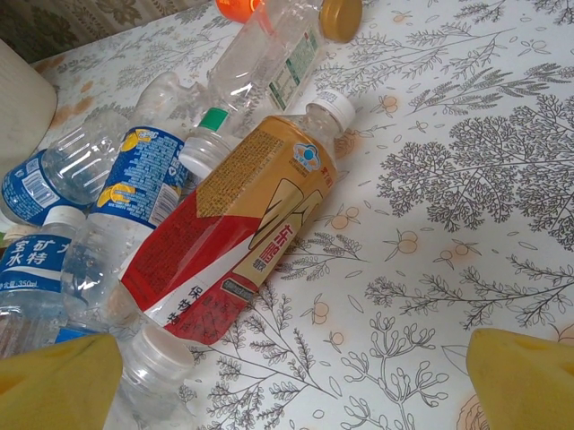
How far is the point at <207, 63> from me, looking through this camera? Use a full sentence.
The camera is separated from the point at <207, 63> by 39.0 centimetres.
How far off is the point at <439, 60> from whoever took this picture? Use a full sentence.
From the lens, the point at <439, 60> is about 27.1 centimetres away.
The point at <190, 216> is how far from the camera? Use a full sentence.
The camera is separated from the point at <190, 216> by 20.2 centimetres.
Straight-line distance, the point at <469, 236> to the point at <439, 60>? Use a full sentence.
As the crow flies, the point at <469, 236> to the point at <439, 60> is 15.0 centimetres.
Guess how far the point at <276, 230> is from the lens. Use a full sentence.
The point at <276, 230> sits 20.7 centimetres from the camera.
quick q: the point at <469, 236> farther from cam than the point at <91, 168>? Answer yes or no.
no
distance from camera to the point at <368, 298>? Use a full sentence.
Relative to the camera, the point at <368, 298> sits at a depth of 21.0 centimetres.
